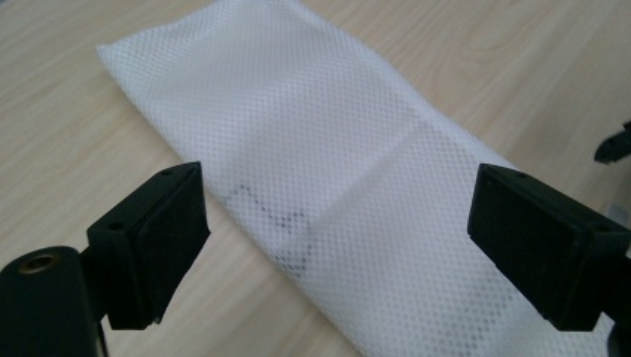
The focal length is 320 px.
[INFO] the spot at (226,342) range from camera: 7 inches
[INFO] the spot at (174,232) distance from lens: 3 inches
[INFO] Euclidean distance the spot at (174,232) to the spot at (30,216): 8 inches
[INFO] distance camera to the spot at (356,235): 8 inches
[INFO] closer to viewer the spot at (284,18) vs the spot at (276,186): the spot at (276,186)
